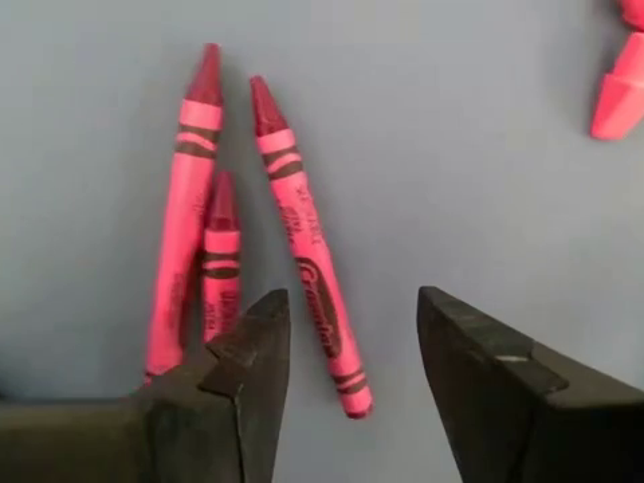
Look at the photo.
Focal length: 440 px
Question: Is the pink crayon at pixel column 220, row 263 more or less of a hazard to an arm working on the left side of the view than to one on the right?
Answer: more

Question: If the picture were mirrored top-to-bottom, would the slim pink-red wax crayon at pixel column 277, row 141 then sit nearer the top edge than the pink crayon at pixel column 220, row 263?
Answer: no

